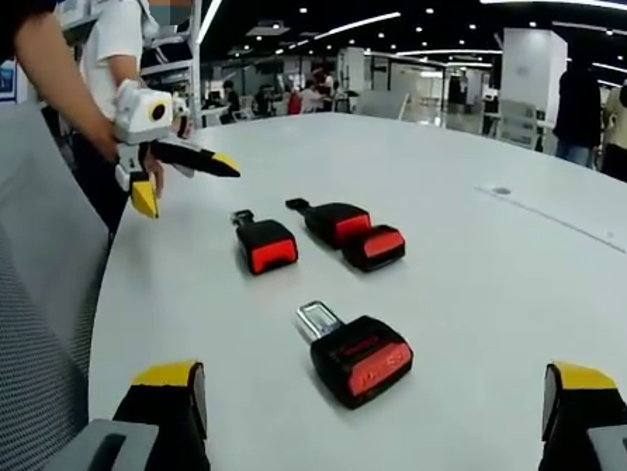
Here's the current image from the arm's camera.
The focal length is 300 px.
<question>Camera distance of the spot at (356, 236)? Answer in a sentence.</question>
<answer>Relative to the camera, the spot at (356, 236) sits at a depth of 11.9 inches.</answer>
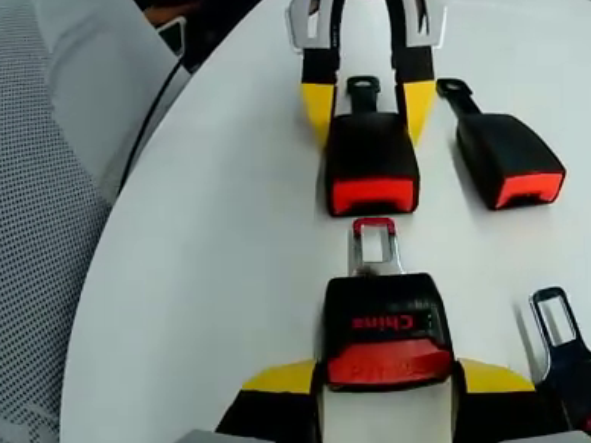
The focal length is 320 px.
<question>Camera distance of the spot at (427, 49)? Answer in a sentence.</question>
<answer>Relative to the camera, the spot at (427, 49) sits at a depth of 6.6 inches.</answer>
